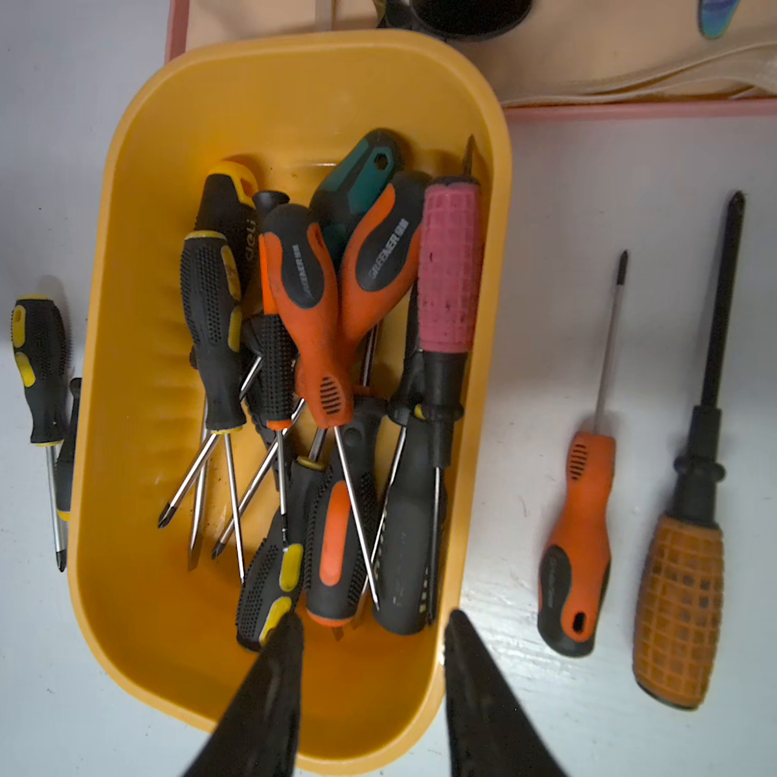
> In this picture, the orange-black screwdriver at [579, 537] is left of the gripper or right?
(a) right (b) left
a
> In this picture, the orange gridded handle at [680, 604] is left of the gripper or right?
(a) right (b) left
a
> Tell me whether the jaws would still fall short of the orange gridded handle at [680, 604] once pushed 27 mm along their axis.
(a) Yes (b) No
a
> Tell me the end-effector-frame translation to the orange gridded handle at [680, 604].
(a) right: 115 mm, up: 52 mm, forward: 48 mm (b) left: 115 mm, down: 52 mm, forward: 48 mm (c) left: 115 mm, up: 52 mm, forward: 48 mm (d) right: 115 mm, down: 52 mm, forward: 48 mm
d
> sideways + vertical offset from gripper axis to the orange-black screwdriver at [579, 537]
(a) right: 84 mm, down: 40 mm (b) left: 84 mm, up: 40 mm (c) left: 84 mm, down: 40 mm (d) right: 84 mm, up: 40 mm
a
